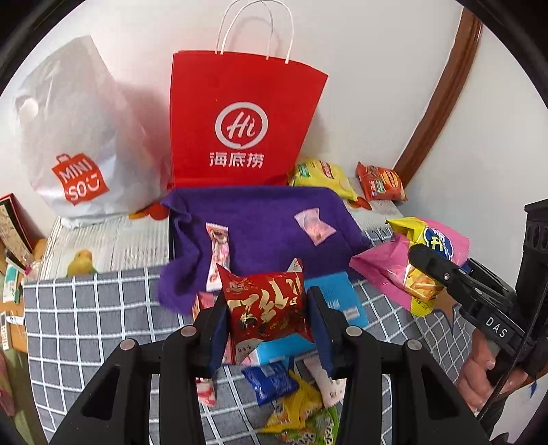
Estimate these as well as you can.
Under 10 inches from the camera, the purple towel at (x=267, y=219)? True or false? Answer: false
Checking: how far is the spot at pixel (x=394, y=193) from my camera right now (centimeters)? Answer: approx. 55.7 centimeters
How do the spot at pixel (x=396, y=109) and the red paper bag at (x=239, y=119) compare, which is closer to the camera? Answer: the red paper bag at (x=239, y=119)
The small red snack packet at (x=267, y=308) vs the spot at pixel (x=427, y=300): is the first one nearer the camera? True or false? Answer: true
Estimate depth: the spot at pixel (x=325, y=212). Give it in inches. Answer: approx. 16.8 inches
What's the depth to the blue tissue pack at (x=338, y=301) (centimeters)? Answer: approx. 24.8 centimeters
